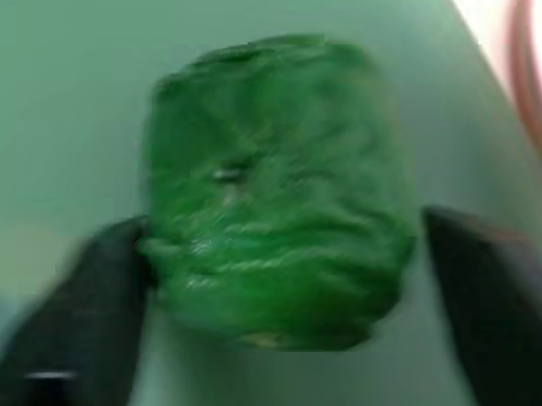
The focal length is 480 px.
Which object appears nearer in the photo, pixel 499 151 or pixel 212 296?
pixel 212 296

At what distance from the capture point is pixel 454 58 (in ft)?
0.523

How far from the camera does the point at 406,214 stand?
0.287ft

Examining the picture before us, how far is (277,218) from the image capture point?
0.256 feet

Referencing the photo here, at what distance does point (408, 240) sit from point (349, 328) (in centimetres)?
1.9

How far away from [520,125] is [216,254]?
12.4 cm

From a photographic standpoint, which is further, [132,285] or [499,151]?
[499,151]

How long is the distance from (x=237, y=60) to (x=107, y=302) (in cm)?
5.1

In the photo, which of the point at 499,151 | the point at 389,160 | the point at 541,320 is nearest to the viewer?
the point at 541,320

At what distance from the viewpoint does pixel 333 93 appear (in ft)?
0.290

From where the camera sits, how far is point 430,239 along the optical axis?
0.312ft

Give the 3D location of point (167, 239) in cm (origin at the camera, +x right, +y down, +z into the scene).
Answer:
(-1.8, 0.6, 8.4)

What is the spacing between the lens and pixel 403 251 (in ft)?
0.278

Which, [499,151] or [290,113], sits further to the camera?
[499,151]

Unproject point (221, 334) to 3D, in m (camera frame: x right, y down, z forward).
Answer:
(-0.009, 0.023, 0.082)

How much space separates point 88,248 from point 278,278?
33 mm

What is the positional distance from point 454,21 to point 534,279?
12.0cm

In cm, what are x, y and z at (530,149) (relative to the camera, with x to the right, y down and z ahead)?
(8.3, -1.7, 15.5)

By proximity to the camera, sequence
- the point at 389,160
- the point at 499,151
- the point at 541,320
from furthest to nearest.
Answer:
the point at 499,151 → the point at 389,160 → the point at 541,320

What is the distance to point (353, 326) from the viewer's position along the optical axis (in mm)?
82

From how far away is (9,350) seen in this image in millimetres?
63

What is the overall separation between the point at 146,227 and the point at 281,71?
0.128ft

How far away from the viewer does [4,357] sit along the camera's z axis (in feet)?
0.205
